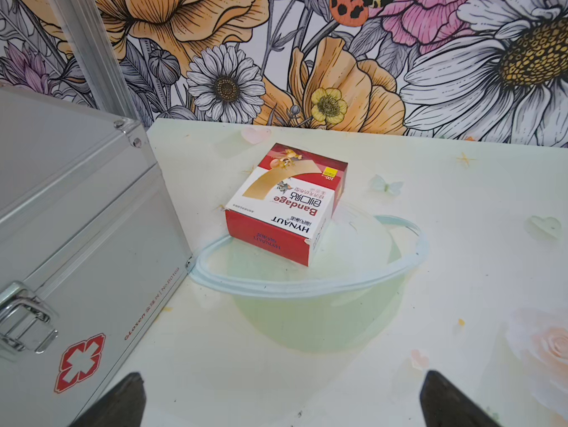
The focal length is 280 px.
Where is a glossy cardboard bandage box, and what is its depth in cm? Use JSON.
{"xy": [287, 204], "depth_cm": 31.2}
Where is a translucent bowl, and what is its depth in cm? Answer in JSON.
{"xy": [417, 247], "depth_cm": 33.2}
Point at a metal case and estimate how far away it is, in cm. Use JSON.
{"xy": [22, 225], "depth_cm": 14.8}
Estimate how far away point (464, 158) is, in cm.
43.9
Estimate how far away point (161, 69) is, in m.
0.445
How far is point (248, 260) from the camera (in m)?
0.319
